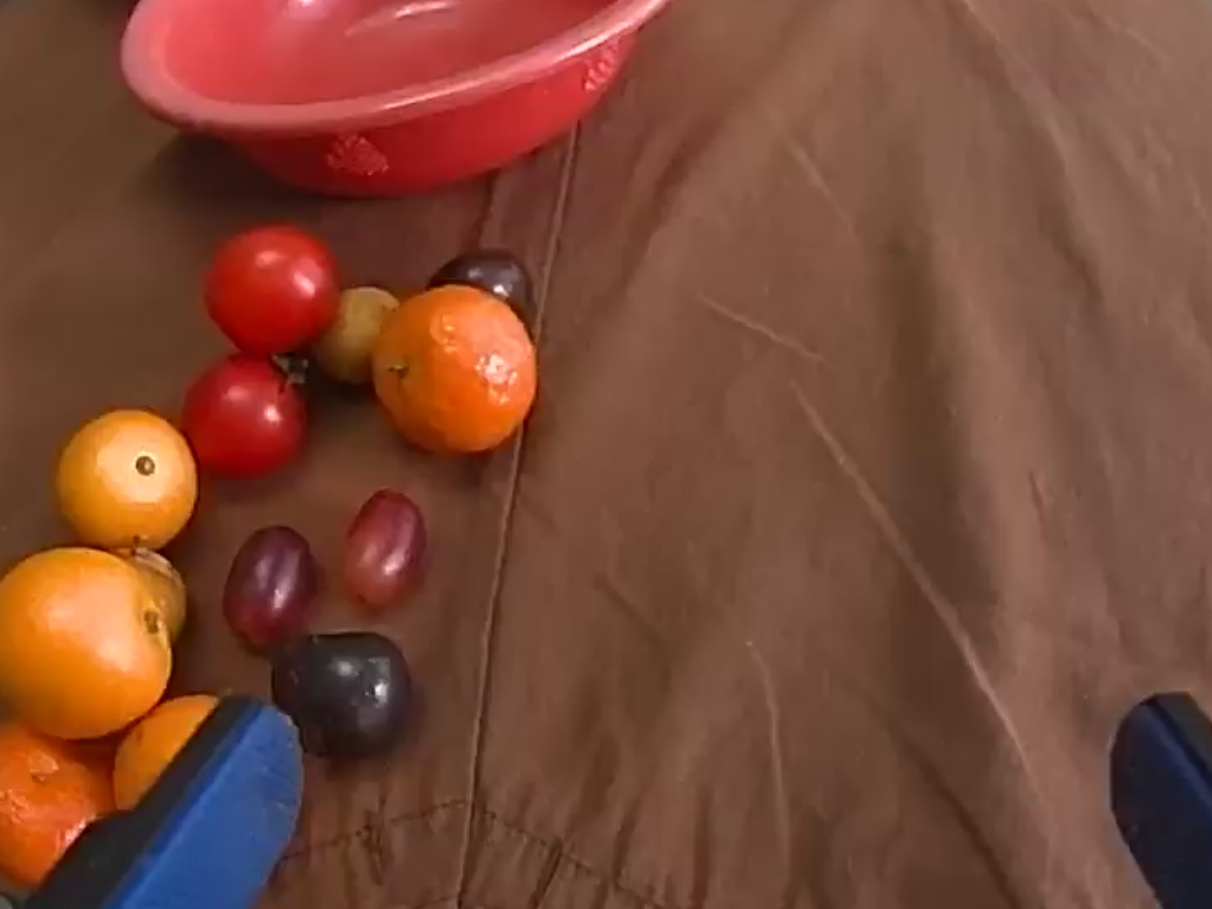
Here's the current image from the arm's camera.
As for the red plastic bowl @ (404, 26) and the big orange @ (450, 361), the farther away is the red plastic bowl.
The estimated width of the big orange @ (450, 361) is 3.7 cm.
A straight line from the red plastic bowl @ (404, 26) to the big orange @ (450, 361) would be 21.0 cm long.
